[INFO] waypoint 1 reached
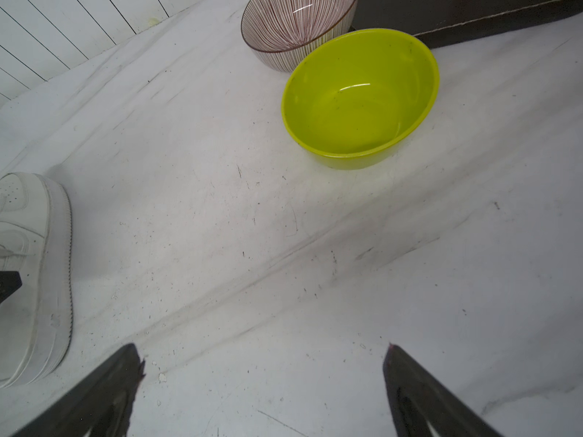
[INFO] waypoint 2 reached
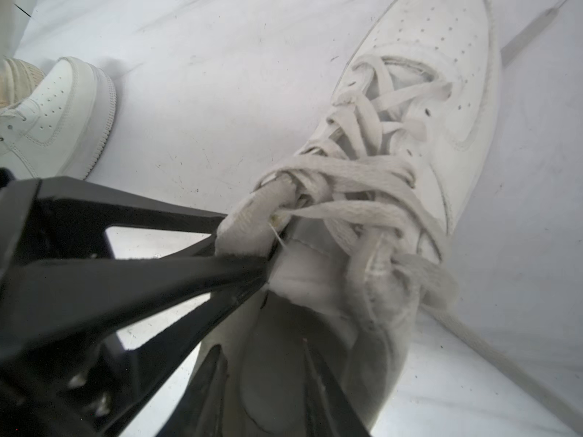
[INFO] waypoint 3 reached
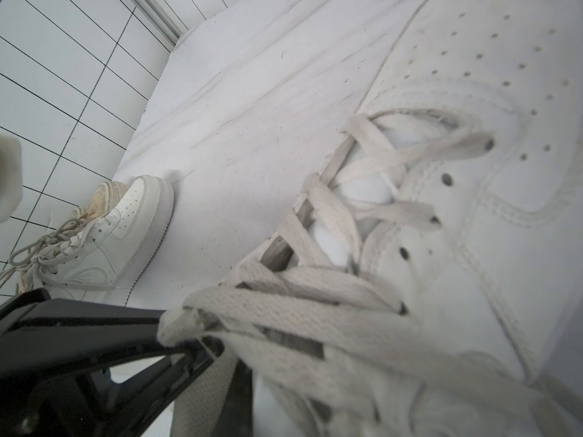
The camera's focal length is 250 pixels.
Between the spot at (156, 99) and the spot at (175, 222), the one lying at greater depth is the spot at (156, 99).
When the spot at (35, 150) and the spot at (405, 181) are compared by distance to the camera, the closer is the spot at (405, 181).
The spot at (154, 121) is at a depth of 50.2 cm.
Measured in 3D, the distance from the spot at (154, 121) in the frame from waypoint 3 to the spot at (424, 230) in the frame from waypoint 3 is 58.0 cm.
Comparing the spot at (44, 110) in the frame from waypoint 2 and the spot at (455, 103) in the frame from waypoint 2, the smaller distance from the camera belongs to the spot at (455, 103) in the frame from waypoint 2.
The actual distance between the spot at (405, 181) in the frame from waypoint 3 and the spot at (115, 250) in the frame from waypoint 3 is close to 35.5 cm.
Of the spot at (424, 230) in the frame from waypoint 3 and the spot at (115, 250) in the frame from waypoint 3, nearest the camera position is the spot at (424, 230) in the frame from waypoint 3.
